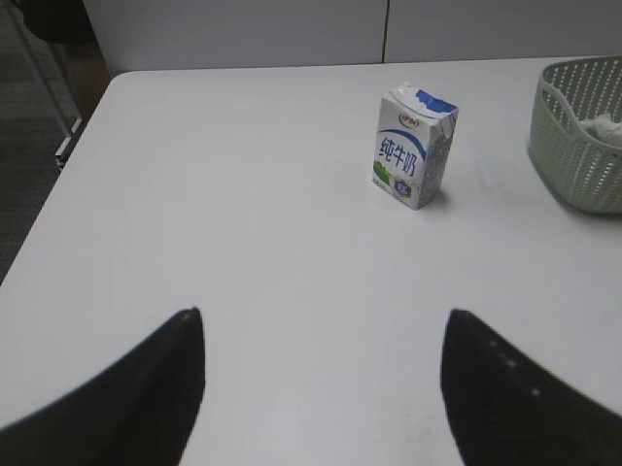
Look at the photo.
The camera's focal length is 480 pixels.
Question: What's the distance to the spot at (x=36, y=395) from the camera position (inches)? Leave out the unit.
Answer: 14.6

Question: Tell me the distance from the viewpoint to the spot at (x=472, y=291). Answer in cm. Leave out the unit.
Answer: 43.3

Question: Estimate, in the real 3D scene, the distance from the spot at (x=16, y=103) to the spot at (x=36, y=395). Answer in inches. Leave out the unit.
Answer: 75.5

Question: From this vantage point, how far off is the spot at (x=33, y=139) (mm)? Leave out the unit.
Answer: 1754

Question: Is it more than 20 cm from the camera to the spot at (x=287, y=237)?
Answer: Yes

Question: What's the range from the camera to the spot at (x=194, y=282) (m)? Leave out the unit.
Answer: 0.445

